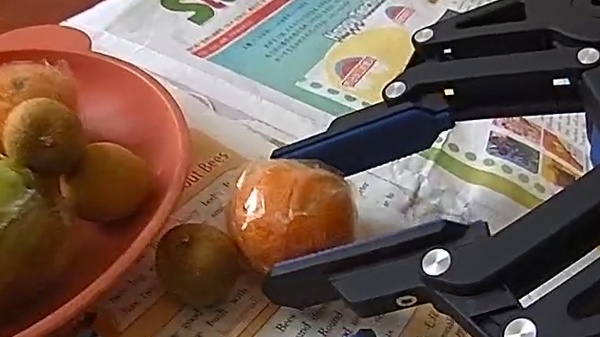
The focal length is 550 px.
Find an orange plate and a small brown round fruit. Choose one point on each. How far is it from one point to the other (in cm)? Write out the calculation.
Orange plate: pixel (126, 107), depth ~ 19.5 cm
Small brown round fruit: pixel (195, 260), depth ~ 15.1 cm
Gap in the image plane ~ 5.8 cm
Depth gap = 19.5 - 15.1 = 4.4 cm
Distance = sqrt(gap in the image plane**2 + depth gap**2) = sqrt(5.8**2 + 4.4**2) = 7.3 cm
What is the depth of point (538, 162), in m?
0.223
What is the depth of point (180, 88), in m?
0.236
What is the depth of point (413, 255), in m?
0.130
